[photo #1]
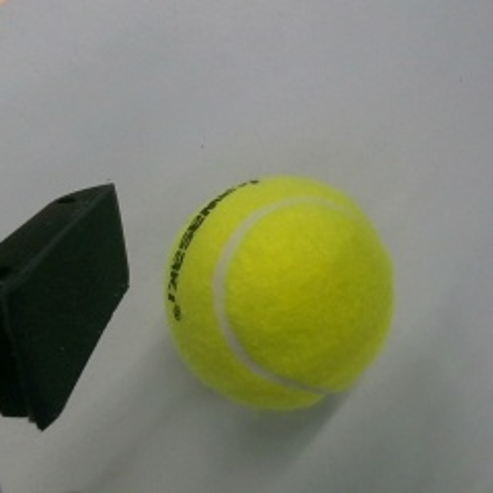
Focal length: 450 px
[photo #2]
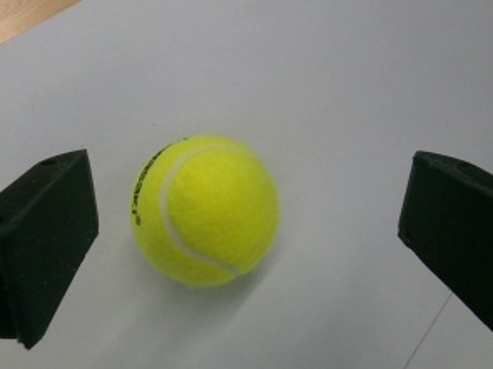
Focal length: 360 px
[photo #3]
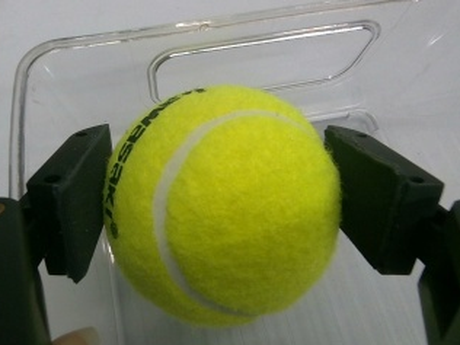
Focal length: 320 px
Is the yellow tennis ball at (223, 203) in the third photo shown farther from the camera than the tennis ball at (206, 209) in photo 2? No
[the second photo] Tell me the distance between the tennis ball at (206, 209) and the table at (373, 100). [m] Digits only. 0.169
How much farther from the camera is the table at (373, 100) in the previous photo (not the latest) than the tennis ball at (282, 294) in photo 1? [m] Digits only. 0.143
